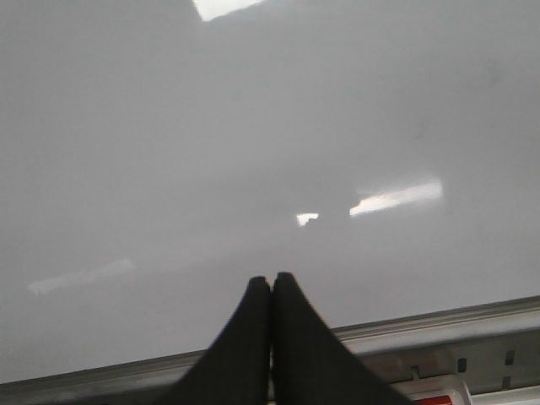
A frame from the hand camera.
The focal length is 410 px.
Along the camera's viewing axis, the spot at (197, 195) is 11.1 in out.
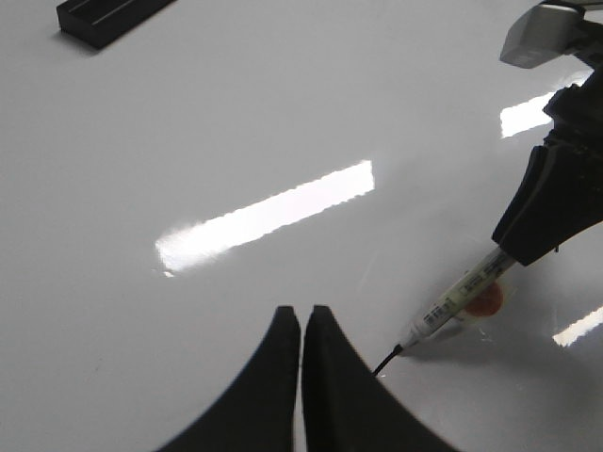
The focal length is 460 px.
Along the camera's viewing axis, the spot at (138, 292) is 13.0 in out.
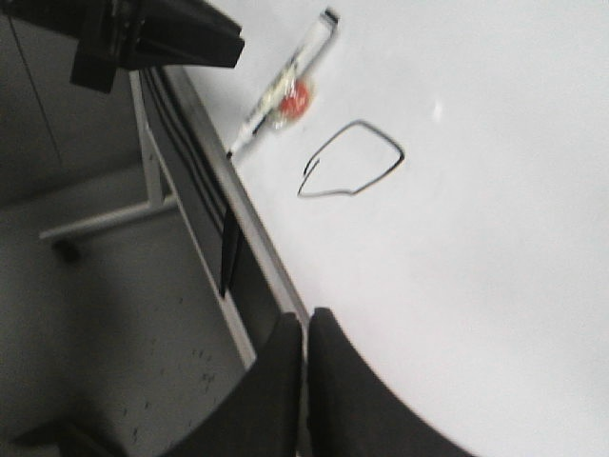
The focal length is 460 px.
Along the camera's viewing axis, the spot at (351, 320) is 13.2 in out.
